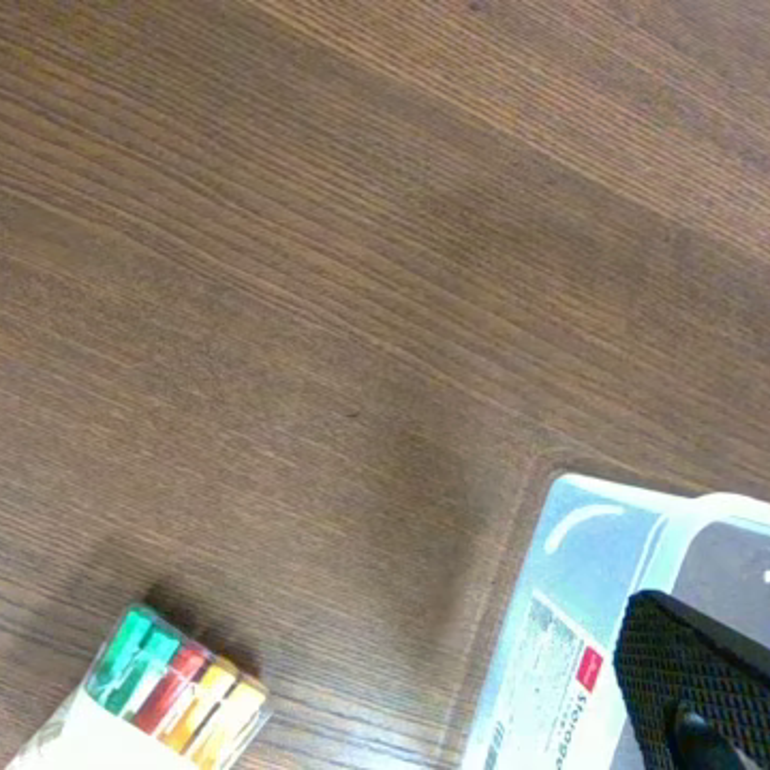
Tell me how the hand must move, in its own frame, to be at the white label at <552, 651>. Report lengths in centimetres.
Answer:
You'd move 9 centimetres right, 12 centimetres down and 11 centimetres forward.
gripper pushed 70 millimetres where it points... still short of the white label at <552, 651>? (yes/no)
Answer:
yes
